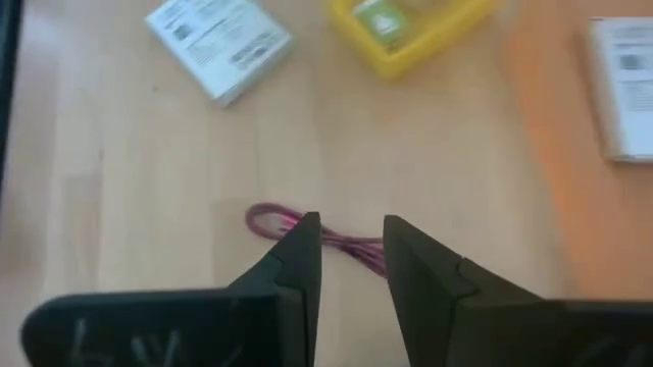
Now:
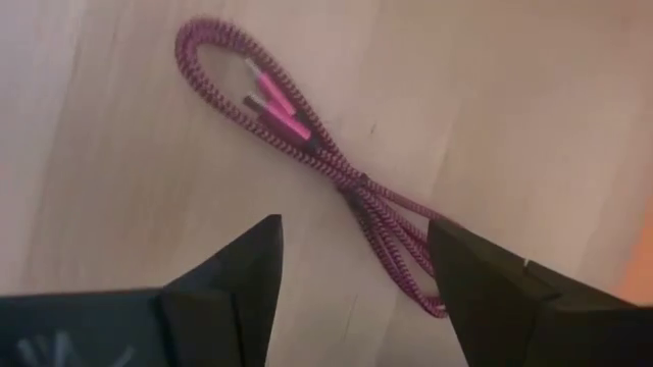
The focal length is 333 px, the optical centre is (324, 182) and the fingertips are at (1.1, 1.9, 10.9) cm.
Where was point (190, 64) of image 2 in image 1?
[253, 225]
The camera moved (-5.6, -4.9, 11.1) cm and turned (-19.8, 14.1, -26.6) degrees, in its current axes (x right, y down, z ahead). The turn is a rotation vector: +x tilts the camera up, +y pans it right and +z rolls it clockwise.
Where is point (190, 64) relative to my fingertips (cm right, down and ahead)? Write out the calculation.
In image 1: (253, 225)
Lens distortion: small
Without the rotation = (253, 225) rotated by (19.8, -14.1, 26.6) degrees = (173, 48)
Parallax in x = 173 - 190 = -17 px
Pixels from centre = 173 - 324 = -151 px
Depth = (focal length * move right - pixels from centre * move ahead) / parallax = (333 * (-5.6) - (-151) * 11.1) / (-17) = (-1864.8 - (-1676.1)) / (-17) = -188.7 / (-17) = 11.1 cm
Right of the camera = (x - centre x) * depth / focal length = (190 - 324) * 11.1 / 333 = -4.5 cm
Down from the camera = (y - centre y) * depth / focal length = (64 - 182) * 11.1 / 333 = -3.9 cm
Offset = (right, down, depth) - fingertips = (-4.5, -3.9, 11.1) - (1.1, 1.9, 10.9) = (-5.6, -5.8, 0.2) cm
Between the fingers? no
